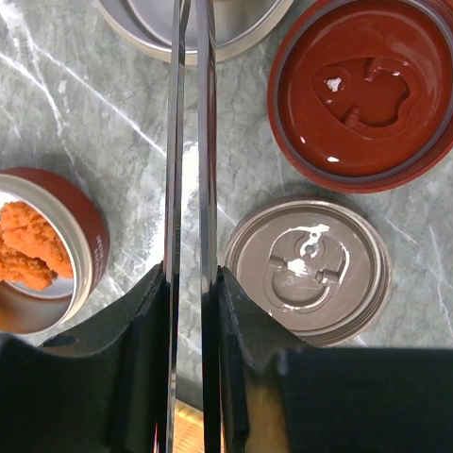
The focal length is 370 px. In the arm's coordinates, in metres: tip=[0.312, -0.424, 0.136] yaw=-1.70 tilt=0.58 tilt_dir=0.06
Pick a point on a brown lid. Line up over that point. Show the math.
Brown lid: at (310, 261)
Spot straight below the gripper: (222, 202)
Offset right in the image ≈ 0.066 m
Offset up in the image ≈ -0.041 m
Image right, in the arm's axes = (cos(yaw), sin(yaw)) = (cos(-1.70), sin(-1.70)) = (-0.129, -0.992)
Image up, in the arm's axes = (-sin(yaw), cos(yaw)) = (0.992, -0.129)
Move = offset right × image right + offset up × image up = 0.066 × (-0.129, -0.992) + (-0.041) × (0.992, -0.129) = (-0.049, -0.060) m
Target = tip + move = (0.312, -0.424) + (-0.049, -0.060) = (0.263, -0.484) m
Distance to move = √((-0.049)² + (-0.060)²) = 0.077 m
Lined up to begin with (within 0.02 m)? 0.077 ≥ 0.02, so no
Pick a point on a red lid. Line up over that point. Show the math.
Red lid: at (374, 87)
Spot straight below the gripper: (222, 202)
Offset right in the image ≈ 0.091 m
Offset up in the image ≈ 0.077 m
Image right, in the arm's axes = (cos(yaw), sin(yaw)) = (cos(-1.70), sin(-1.70)) = (-0.129, -0.992)
Image up, in the arm's axes = (-sin(yaw), cos(yaw)) = (0.992, -0.129)
Move = offset right × image right + offset up × image up = 0.091 × (-0.129, -0.992) + 0.077 × (0.992, -0.129) = (0.065, -0.100) m
Target = tip + move = (0.312, -0.424) + (0.065, -0.100) = (0.377, -0.524) m
Distance to move = √(0.065² + (-0.100)²) = 0.119 m
Lined up to begin with (within 0.02 m)? 0.119 ≥ 0.02, so no
